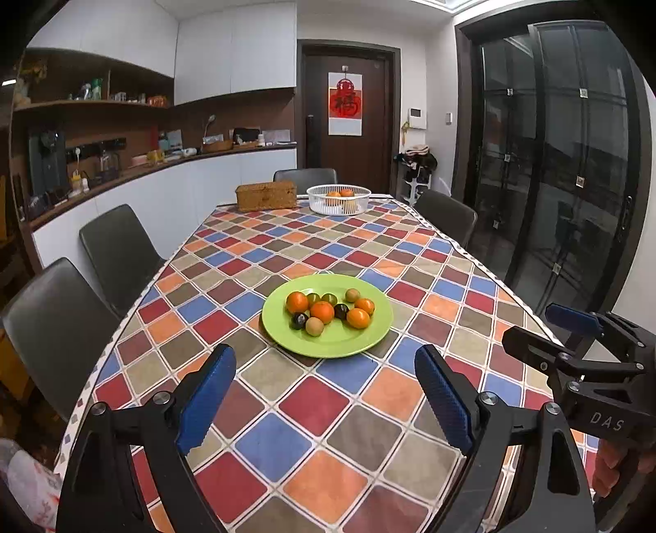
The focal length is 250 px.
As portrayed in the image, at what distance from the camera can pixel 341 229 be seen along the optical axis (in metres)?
0.804

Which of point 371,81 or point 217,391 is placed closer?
point 217,391

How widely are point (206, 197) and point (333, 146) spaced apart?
1.296 metres

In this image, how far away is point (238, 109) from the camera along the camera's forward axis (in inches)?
69.24

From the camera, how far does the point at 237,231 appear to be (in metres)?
0.805

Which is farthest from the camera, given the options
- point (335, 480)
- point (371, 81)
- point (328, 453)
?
point (371, 81)

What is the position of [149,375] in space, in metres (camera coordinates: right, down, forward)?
(-0.273, 0.151, 0.302)

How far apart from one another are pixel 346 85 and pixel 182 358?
8.460ft

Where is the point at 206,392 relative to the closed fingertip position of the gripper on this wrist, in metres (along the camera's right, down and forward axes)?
(-0.047, 0.011, -0.045)

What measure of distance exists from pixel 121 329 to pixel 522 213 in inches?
76.51

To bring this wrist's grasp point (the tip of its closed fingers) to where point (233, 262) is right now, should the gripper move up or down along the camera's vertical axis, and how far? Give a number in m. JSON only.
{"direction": "up", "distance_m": 0.076}

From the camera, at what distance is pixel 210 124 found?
1.776 metres

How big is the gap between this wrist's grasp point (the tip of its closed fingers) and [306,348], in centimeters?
23.2

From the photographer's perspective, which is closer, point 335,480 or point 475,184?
point 335,480

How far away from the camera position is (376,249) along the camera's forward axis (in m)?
0.679

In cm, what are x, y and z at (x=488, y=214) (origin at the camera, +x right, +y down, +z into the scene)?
(124.7, -49.0, 158.9)

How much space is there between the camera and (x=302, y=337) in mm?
385

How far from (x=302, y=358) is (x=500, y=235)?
1.765 meters

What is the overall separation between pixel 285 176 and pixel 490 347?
1.283m

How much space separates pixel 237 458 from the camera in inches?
8.59

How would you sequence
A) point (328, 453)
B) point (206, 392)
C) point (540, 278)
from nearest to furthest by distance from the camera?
1. point (206, 392)
2. point (328, 453)
3. point (540, 278)

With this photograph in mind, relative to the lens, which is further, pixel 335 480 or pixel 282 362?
pixel 282 362

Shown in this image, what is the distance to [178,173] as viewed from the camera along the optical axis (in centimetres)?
151.2

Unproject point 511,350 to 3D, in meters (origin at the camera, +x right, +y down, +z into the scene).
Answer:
(0.116, 0.045, 0.120)

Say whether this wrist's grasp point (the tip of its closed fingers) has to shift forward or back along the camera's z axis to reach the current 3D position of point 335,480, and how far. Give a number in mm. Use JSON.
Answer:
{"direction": "forward", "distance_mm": 72}

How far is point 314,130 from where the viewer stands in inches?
83.80

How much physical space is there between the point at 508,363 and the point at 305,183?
1271mm
